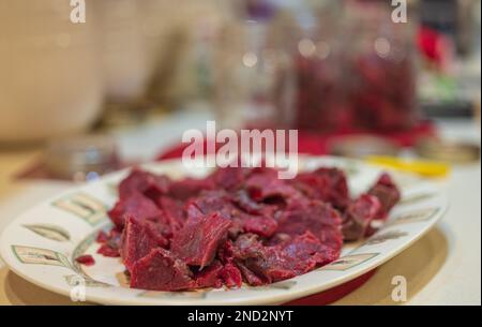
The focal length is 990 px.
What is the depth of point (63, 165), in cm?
84.3
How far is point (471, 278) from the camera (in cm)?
64.2
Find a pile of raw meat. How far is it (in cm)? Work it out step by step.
Position in the image: (237, 226)
Opposite edges: (98, 239), (397, 201)
Size in the image = √((397 - 98)² + (239 - 201)²) = 301 px
Real size ≈ 19.0 cm
Depth = focal length × real size / size in the image = 990 × 19.0 / 301 = 62.5 cm
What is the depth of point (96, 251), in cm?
62.9
